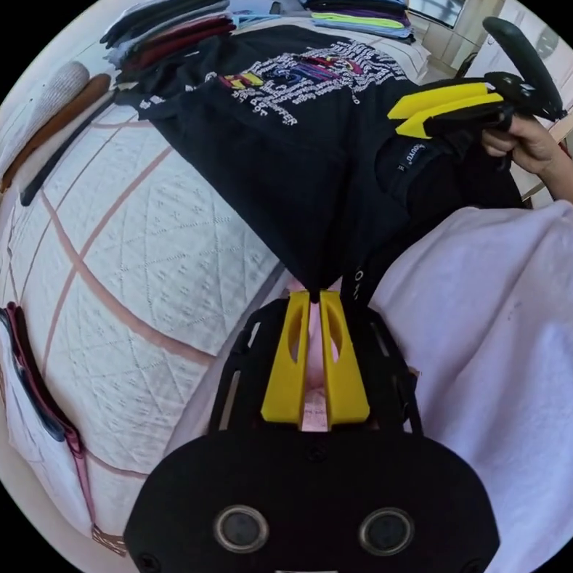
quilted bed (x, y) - (137, 231)
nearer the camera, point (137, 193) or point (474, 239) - Point (474, 239)
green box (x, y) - No green box in view
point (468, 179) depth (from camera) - 24.6 cm
